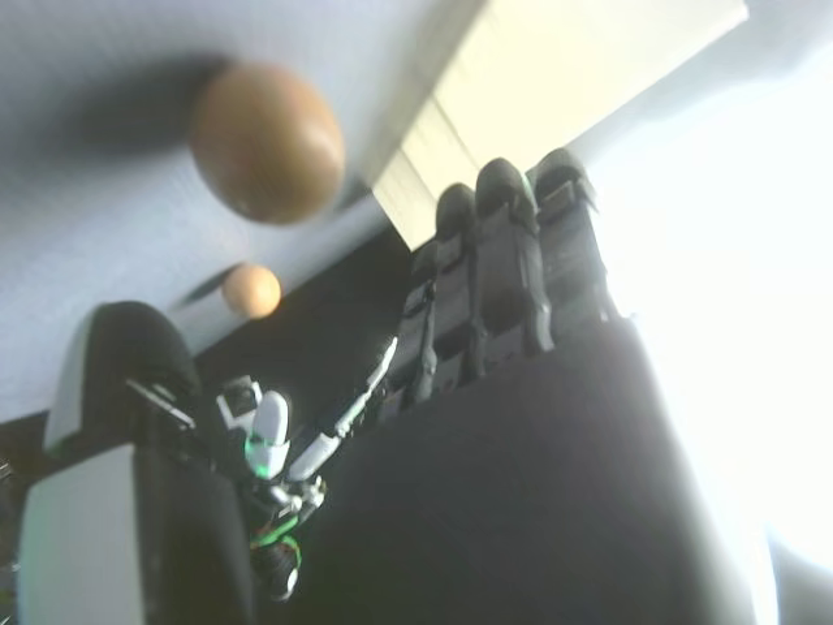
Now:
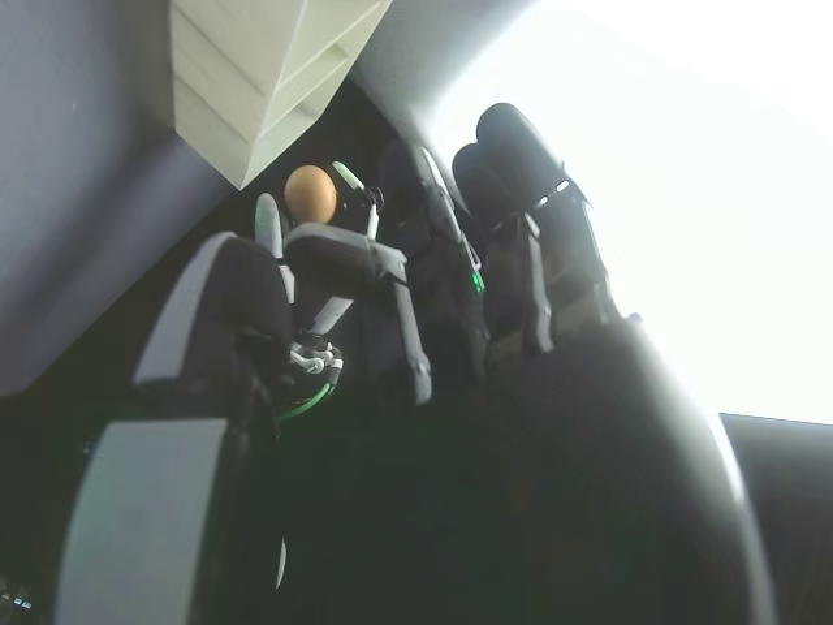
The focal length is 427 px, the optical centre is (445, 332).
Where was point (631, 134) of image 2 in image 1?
[806, 255]
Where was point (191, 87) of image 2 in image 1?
[412, 163]
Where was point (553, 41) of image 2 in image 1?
[737, 154]
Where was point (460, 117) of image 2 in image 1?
[616, 208]
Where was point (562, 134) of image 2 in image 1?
[726, 241]
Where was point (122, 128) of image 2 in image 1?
[345, 186]
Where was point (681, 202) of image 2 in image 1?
out of view
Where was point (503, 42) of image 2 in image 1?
[681, 147]
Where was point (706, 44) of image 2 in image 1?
out of view
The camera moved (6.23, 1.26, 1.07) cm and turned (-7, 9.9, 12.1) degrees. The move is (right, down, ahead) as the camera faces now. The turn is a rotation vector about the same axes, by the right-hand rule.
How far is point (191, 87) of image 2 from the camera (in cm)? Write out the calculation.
Match in image 1: (412, 163)
Lens distortion: small
Corrected for the turn = (412, 163) rotated by (7, -9.9, -12.1) degrees = (288, 112)
Parallax in x = 288 - 191 = 97 px
Pixels from centre = 288 - 445 = -157 px
Depth = (focal length * move right - pixels from centre * move ahead) / parallax = (427 * 6.23 - (-157) * 1.07) / 97 = (2660.21 - (-167.99)) / 97 = 2828.2 / 97 = 29.2 cm
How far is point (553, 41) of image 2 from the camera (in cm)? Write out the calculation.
Match in image 1: (737, 154)
Lens distortion: small
Corrected for the turn = (737, 154) rotated by (7, -9.9, -12.1) degrees = (608, 59)
Parallax in x = 608 - 553 = 55 px
Pixels from centre = 608 - 445 = 163 px
Depth = (focal length * move right - pixels from centre * move ahead) / parallax = (427 * 6.23 - 163 * 1.07) / 55 = (2660.21 - 174.41) / 55 = 2485.8 / 55 = 45.2 cm
